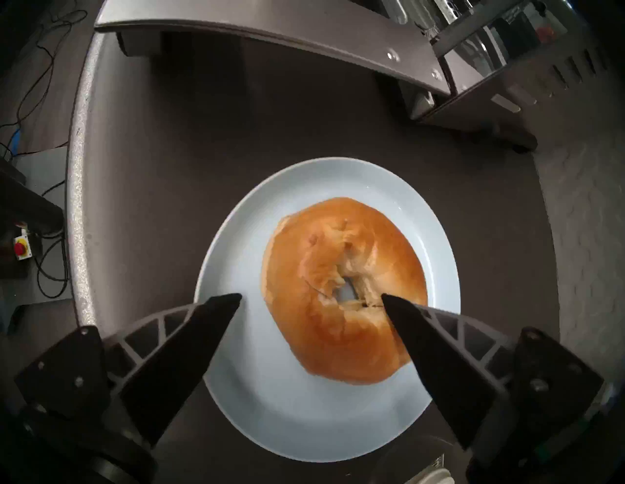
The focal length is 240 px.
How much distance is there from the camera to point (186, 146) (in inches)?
5.10

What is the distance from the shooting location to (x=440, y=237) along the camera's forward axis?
17.7 centimetres

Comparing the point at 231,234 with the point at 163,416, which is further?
the point at 231,234

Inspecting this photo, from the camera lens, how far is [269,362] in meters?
0.126

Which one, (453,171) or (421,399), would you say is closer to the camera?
(421,399)

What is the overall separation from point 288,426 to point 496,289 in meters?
0.246

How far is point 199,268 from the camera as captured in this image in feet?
0.407

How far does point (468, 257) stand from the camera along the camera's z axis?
0.710 feet

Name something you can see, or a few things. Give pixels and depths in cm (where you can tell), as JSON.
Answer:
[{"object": "bagel", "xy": [342, 290]}, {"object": "light blue plate", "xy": [305, 422], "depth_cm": 12.8}]

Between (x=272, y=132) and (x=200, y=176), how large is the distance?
5.5cm

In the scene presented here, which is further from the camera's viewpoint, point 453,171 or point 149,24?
point 453,171

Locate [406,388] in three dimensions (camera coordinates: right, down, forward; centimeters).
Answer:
(7.1, 11.1, 15.9)

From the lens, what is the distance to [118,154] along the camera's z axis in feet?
0.375

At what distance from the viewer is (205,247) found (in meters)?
0.127

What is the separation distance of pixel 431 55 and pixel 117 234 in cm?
21.5

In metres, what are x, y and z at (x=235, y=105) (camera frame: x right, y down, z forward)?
(-0.047, -0.085, 0.145)

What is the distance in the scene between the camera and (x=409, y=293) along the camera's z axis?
0.422 ft

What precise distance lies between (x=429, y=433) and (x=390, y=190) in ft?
0.681
